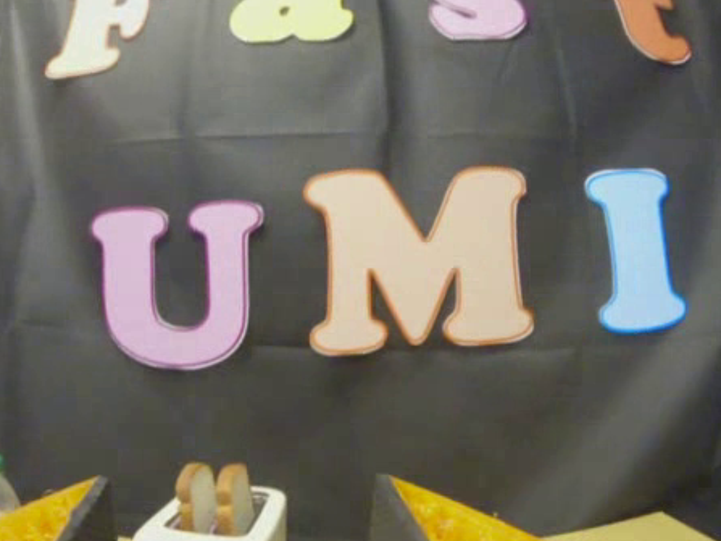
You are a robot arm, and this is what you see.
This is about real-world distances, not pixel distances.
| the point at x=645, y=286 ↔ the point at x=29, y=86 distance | 127.7 centimetres |
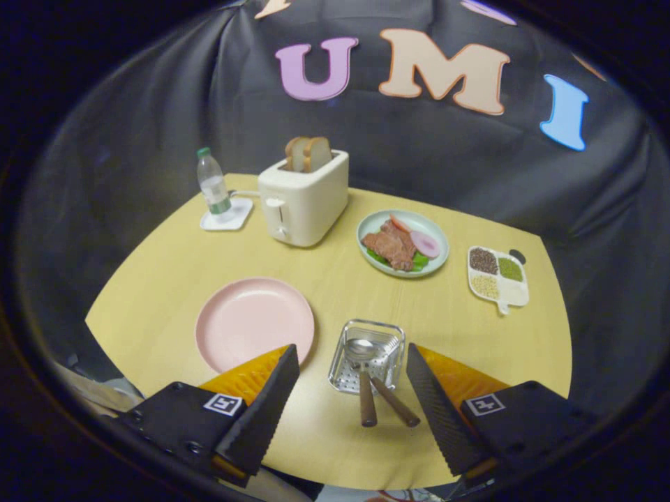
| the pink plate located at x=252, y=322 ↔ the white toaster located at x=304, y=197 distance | 26.4 centimetres |
